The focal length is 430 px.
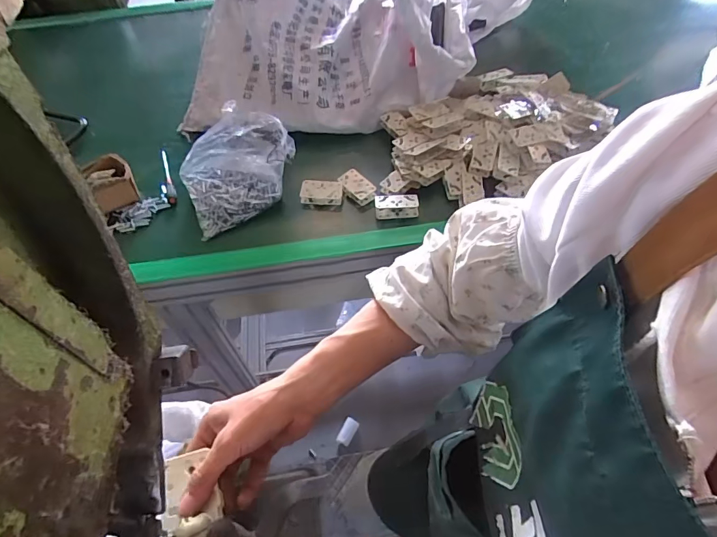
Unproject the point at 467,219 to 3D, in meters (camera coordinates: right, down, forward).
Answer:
(0.100, -0.045, 0.394)

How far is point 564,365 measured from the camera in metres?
0.25

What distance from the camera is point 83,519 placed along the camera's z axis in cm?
15.9

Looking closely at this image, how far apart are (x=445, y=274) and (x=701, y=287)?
22.7 cm

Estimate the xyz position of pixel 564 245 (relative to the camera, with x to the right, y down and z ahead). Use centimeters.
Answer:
(12.5, -1.4, 26.1)

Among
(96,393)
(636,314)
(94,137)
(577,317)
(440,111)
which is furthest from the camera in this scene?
(94,137)

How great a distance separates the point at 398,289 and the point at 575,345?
18.2 cm

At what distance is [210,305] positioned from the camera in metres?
0.84

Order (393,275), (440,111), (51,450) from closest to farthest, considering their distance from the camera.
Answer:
(51,450) < (393,275) < (440,111)

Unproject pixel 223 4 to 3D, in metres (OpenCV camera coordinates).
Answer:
(-0.295, -0.577, 0.937)

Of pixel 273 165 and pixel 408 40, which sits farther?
pixel 408 40

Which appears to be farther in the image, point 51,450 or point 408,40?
point 408,40

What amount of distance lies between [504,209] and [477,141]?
50.7 centimetres

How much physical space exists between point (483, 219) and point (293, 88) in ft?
2.23

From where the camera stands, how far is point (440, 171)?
2.700 ft

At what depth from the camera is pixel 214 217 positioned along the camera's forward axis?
2.595ft

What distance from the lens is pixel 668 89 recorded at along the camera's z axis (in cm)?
113.1

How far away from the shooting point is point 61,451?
154 millimetres

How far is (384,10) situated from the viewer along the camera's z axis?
992 mm

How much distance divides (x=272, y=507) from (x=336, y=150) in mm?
937

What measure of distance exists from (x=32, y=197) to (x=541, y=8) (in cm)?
144.7

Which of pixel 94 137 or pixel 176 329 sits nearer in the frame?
pixel 176 329

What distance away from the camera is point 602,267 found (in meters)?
0.24
